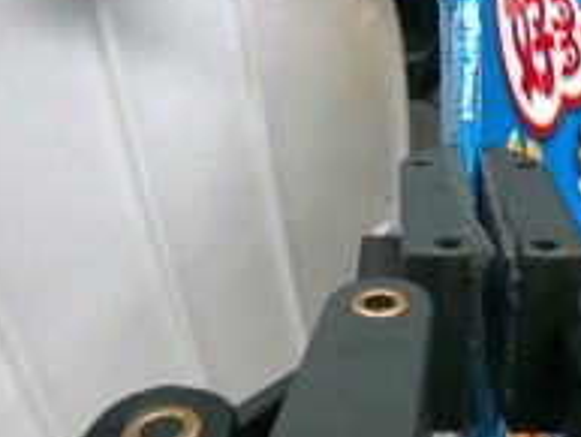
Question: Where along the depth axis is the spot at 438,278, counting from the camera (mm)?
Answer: The spot at 438,278 sits about 83 millimetres away.

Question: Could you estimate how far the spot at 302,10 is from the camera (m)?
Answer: About 0.153 metres.

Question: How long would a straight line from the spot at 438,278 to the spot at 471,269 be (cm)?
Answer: It's about 0.5 centimetres.

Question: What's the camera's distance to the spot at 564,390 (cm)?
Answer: 8.0 centimetres from the camera.

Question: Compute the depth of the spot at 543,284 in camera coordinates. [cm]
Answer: 7.9 centimetres, roughly.

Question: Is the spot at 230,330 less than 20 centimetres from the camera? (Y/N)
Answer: Y

